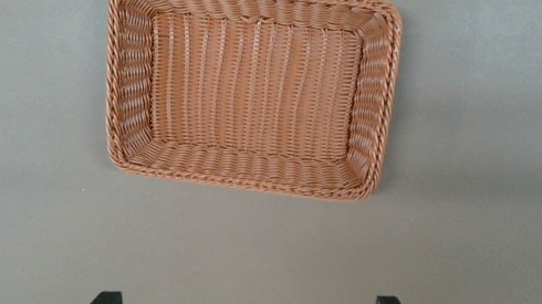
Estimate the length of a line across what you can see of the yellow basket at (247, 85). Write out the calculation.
True size ≈ 34.3 cm
Edges: (107, 68), (390, 102)
Size in pixels = √((390 − 107)² + (102 − 68)²) = 285 px
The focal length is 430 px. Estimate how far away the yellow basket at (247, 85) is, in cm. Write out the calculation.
Depth = focal length × true size / size in pixels = 430 × 34.3 / 285 = 51.8 cm
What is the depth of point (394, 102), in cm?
57.0
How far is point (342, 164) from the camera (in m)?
0.583
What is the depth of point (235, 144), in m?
0.590
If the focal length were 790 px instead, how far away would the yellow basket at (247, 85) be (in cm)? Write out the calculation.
Depth = focal length × true size / size in pixels = 790 × 34.3 / 285 = 95.1 cm
